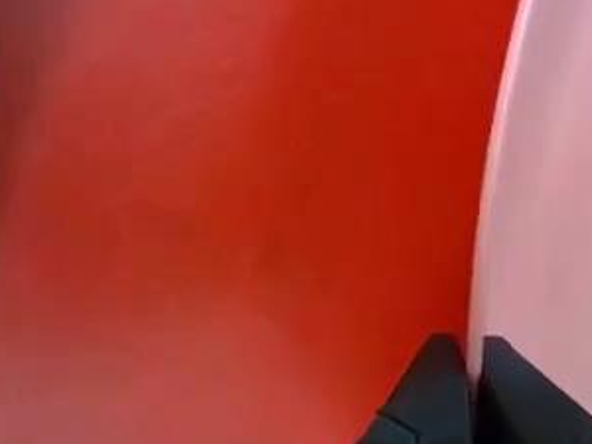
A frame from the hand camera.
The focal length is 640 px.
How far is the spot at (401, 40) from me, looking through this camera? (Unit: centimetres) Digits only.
12.1
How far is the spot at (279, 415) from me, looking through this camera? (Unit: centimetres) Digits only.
13.0
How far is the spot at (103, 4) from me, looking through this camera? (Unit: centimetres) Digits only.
10.0
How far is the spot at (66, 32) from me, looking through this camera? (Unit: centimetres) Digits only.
9.9
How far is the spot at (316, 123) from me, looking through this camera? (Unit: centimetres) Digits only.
11.8
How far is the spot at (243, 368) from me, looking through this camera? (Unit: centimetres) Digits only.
12.4
